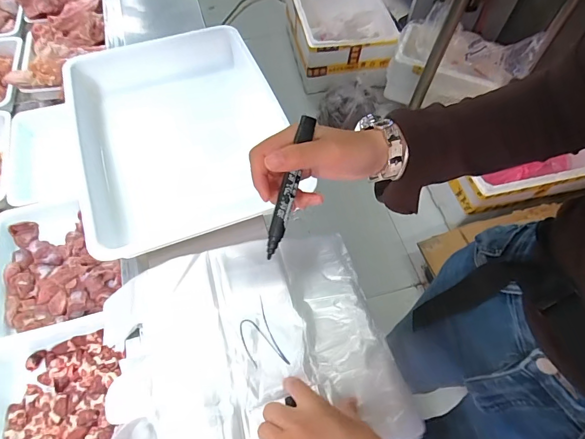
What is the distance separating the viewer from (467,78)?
159.8cm

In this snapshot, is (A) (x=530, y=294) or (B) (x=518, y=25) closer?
(A) (x=530, y=294)

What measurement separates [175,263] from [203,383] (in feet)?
0.48

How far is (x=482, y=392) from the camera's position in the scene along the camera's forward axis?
1.347 feet

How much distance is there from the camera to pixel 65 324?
0.69 m

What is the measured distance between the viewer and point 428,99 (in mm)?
1619

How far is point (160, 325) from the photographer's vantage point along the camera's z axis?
17.65 inches

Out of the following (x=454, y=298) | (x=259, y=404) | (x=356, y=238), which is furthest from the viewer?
(x=356, y=238)

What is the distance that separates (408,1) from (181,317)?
6.401 ft

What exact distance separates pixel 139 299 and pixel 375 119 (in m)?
0.35

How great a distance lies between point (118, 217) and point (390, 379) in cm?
40.4

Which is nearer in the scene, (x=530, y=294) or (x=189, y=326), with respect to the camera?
(x=530, y=294)

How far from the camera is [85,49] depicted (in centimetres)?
103.2

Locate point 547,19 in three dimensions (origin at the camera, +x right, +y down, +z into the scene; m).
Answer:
(1.157, -0.907, 1.695)

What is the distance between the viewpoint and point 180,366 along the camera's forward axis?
421mm

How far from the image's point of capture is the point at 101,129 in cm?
57.2

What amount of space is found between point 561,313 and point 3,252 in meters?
0.94

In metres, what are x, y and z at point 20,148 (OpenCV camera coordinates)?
(-0.661, -0.172, 0.907)

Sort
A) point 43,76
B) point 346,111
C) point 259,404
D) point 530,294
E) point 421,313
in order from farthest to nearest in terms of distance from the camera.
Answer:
1. point 346,111
2. point 43,76
3. point 421,313
4. point 259,404
5. point 530,294

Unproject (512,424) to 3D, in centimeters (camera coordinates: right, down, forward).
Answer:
(23.2, 21.6, 39.5)

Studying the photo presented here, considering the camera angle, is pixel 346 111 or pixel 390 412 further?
pixel 346 111

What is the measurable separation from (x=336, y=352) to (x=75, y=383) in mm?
497

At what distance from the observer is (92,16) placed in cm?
102.6
